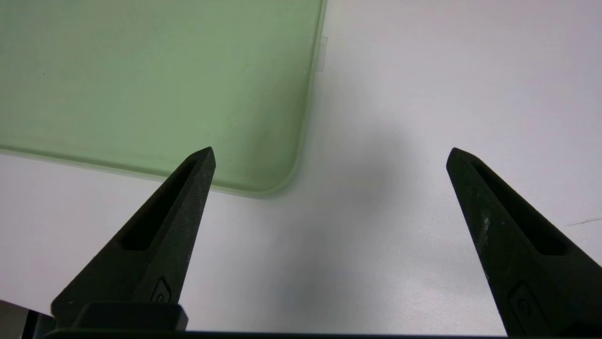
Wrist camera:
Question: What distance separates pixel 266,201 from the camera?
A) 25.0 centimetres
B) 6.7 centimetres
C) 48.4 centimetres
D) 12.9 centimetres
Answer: A

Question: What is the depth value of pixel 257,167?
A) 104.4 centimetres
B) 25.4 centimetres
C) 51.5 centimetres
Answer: B

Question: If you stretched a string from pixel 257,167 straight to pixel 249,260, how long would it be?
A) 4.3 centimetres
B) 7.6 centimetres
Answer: B

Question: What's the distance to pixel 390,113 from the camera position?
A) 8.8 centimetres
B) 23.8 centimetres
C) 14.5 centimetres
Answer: B

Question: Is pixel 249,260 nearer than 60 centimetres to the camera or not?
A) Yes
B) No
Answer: A

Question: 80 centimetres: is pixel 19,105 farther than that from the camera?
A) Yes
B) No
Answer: B

